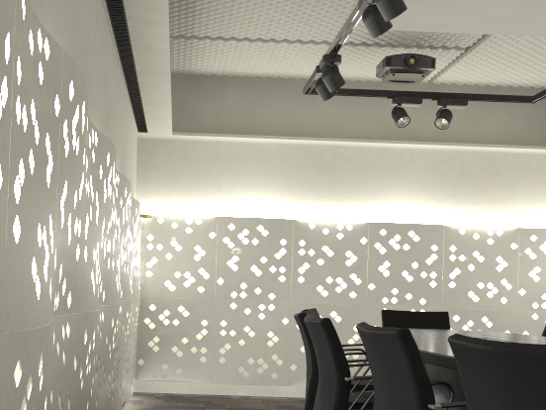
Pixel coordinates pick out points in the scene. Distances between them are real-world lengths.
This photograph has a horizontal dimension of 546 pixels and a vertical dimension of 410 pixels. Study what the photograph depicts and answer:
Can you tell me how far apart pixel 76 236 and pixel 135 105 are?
331 centimetres

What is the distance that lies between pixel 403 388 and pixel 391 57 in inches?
139

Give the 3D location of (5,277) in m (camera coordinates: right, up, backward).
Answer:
(-0.46, -0.12, -1.46)

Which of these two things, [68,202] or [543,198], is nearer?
[68,202]

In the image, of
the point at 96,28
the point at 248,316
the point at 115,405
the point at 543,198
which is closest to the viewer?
the point at 96,28

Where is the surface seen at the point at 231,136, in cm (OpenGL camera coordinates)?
(-32, 53, -685)

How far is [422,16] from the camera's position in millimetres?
4254

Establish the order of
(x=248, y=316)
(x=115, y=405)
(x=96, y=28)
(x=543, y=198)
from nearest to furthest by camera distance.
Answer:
1. (x=96, y=28)
2. (x=115, y=405)
3. (x=248, y=316)
4. (x=543, y=198)

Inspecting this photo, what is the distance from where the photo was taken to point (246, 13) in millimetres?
5319

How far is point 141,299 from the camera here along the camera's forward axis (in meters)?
6.75

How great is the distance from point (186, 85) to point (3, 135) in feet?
18.8

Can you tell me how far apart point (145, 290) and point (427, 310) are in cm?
222

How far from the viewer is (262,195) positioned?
7.07 metres

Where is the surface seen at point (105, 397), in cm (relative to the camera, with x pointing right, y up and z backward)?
(-72, -83, -370)

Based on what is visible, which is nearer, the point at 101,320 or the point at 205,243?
the point at 101,320

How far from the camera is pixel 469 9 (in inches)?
163

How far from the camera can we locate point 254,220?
6884mm

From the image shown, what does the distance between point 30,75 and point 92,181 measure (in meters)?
1.27

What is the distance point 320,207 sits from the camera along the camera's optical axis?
711cm

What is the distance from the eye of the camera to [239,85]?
7134mm

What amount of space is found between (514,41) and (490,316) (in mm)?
2245

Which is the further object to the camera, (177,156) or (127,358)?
(177,156)

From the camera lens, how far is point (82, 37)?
3.01m
